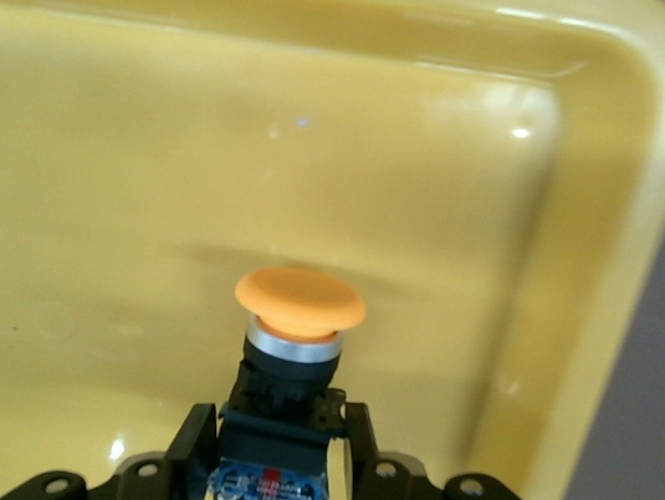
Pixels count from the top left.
1. Camera-to-surface at <593, 445> range, in millimeters?
About 202 millimetres from the camera.
2. What distance is the orange-capped button seen at <292, 328> from the camera at, in millimeters?
Estimated at 136 millimetres.
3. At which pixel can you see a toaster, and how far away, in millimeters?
I can't spot any toaster.
4. What distance separates the surface at <315, 326> from the camera, in millimeters?
Close to 134 millimetres.
